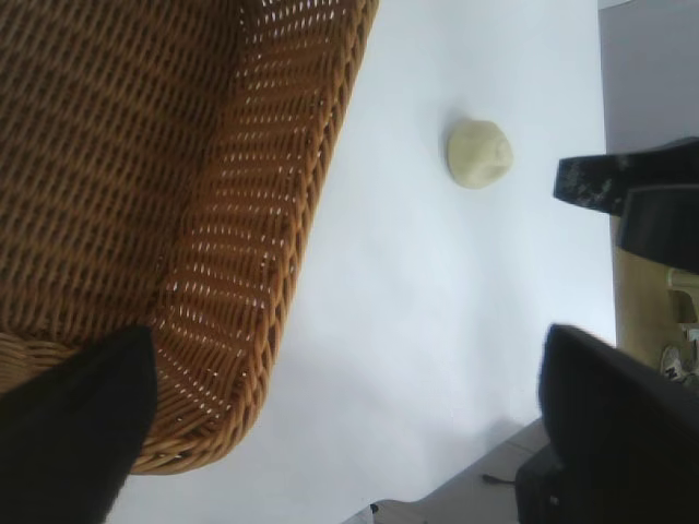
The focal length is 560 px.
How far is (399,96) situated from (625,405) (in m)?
0.378

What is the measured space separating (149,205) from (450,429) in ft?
1.083

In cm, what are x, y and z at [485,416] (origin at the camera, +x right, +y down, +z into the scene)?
(12.1, 15.9, 53.3)

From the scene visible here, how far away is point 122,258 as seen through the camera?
29.6 centimetres

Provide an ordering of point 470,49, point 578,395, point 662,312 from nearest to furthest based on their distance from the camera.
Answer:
point 578,395, point 470,49, point 662,312

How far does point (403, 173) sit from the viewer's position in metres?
0.449

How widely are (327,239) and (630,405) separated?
12.56 inches

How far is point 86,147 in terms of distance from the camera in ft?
0.926

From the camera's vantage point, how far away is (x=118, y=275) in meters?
0.295

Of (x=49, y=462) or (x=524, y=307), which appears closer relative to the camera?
(x=49, y=462)

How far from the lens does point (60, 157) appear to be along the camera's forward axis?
27.5 centimetres

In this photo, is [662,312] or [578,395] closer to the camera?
[578,395]

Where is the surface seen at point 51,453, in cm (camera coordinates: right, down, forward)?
(-4.5, 3.1, 8.4)

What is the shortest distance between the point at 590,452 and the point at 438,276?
378 mm

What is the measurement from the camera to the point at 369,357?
0.433 metres

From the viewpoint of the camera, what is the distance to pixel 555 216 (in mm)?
597

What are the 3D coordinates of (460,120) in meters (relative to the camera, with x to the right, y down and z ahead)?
(0.090, -0.110, 0.491)

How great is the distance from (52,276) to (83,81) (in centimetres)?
9.7

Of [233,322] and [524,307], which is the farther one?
[524,307]

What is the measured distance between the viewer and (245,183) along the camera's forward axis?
0.987 feet

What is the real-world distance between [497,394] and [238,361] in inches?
13.81

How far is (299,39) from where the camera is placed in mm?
308

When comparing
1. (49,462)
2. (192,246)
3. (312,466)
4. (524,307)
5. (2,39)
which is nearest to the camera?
(49,462)
